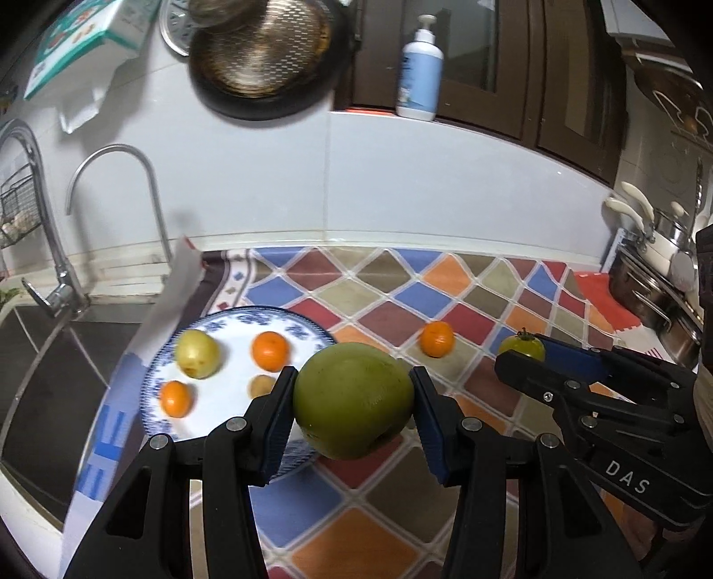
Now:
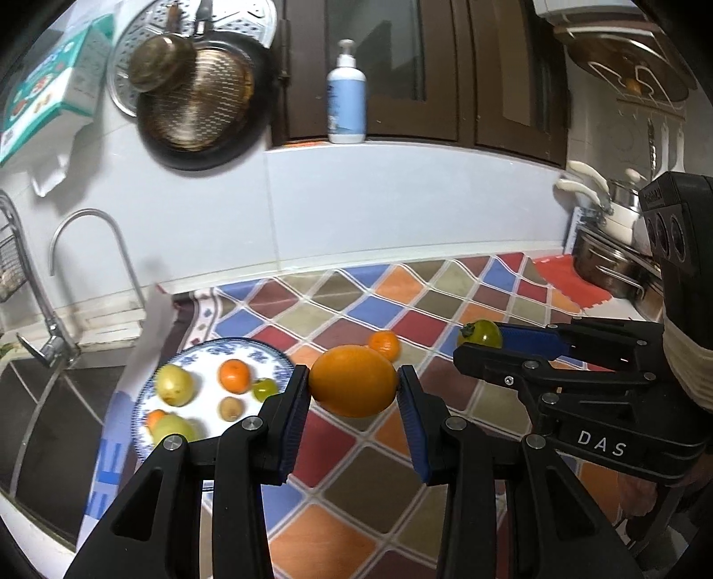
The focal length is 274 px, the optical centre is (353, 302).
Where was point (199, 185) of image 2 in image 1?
[250, 137]
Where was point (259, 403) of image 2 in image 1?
hidden
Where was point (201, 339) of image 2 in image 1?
[230, 303]
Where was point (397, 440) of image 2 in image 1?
hidden
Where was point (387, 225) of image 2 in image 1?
[443, 211]
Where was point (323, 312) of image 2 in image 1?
[368, 292]
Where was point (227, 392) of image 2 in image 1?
[260, 369]
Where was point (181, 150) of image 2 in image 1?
[237, 95]
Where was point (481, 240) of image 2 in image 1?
[528, 244]
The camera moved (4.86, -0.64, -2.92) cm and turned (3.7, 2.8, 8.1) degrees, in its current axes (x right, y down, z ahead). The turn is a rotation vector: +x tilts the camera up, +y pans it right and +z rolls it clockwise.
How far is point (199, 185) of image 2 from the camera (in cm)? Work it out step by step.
Same point in image 1: (250, 137)
Lens distortion: too large to triangulate
Estimated depth ~ 34.8 cm
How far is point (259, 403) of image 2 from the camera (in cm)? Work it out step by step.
Same point in image 1: hidden, so can't triangulate
Estimated depth ~ 27.4 cm
